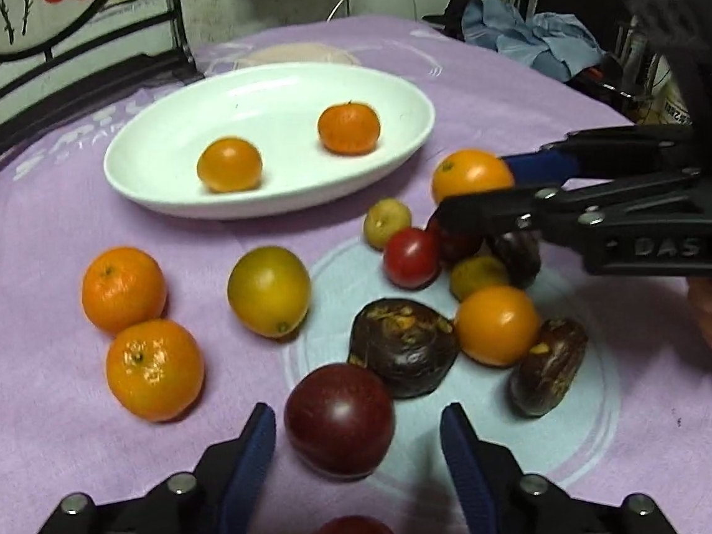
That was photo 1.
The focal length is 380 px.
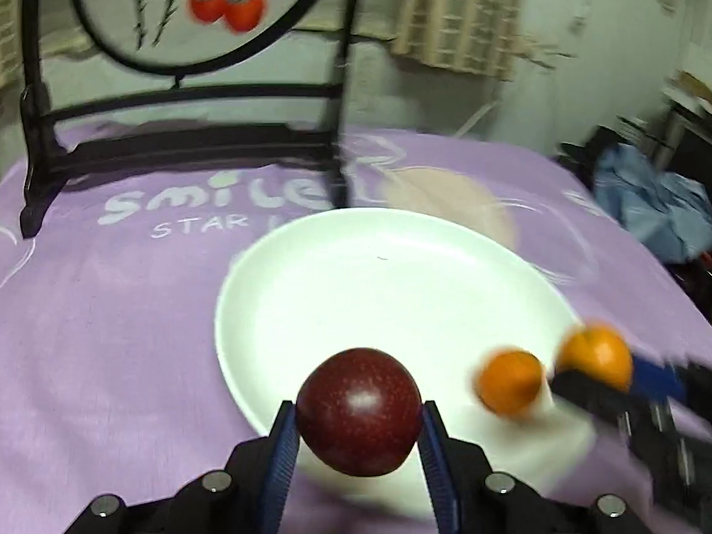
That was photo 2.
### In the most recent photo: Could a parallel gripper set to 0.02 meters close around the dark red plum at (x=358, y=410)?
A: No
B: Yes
A

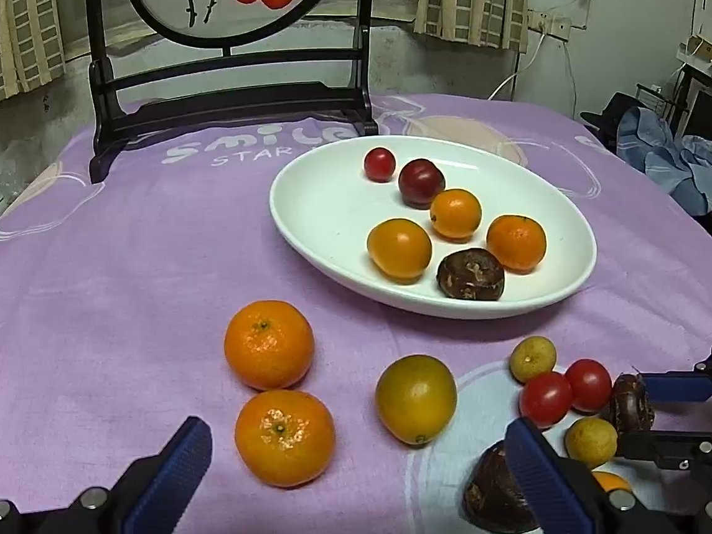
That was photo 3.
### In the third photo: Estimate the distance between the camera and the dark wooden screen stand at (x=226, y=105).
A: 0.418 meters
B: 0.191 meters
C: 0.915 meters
A

